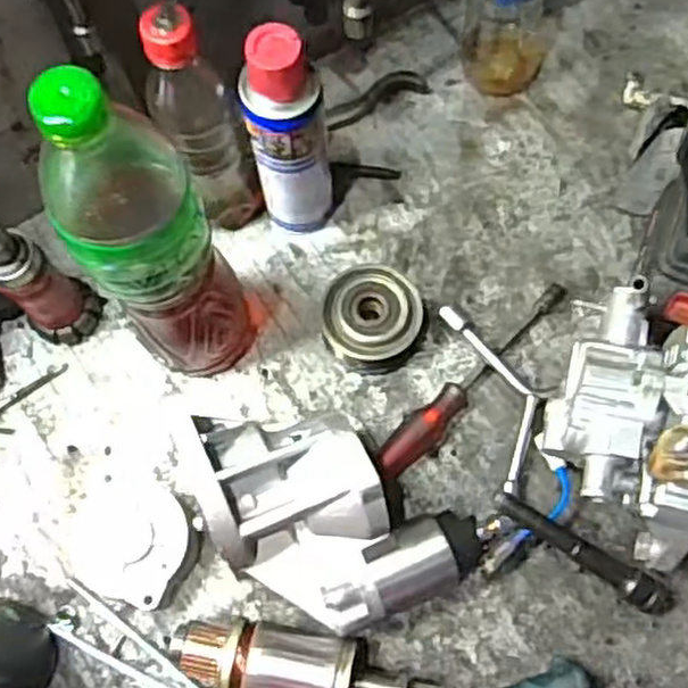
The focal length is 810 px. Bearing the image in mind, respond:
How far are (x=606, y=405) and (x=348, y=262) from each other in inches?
9.62

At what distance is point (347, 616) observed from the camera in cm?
49.4

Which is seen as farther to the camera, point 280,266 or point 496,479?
point 280,266

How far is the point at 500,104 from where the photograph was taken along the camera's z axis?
2.269 feet

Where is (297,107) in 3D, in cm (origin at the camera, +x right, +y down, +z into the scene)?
(-2.7, -14.3, 52.7)

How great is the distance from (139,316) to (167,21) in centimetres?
17.0

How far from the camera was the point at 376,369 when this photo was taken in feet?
2.002

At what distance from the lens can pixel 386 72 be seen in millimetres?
713

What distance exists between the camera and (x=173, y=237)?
437 mm

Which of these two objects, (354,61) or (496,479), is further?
(354,61)

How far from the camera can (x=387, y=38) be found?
2.379 ft

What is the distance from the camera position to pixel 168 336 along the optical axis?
21.38 inches

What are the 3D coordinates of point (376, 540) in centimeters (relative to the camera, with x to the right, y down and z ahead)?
(2.1, 12.6, 50.4)

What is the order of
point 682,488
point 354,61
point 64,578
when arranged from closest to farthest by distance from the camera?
1. point 682,488
2. point 64,578
3. point 354,61

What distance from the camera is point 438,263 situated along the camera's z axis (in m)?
0.641

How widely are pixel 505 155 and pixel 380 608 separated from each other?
377 millimetres

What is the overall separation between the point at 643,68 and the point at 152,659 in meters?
0.606

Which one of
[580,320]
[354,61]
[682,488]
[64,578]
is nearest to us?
[682,488]

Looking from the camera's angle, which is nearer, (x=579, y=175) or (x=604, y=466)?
(x=604, y=466)

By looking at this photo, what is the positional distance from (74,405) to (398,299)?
9.90 inches

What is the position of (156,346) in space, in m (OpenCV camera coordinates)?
(-0.125, 0.004, 0.559)

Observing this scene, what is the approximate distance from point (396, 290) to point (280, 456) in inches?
6.15

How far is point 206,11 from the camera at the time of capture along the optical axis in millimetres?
607
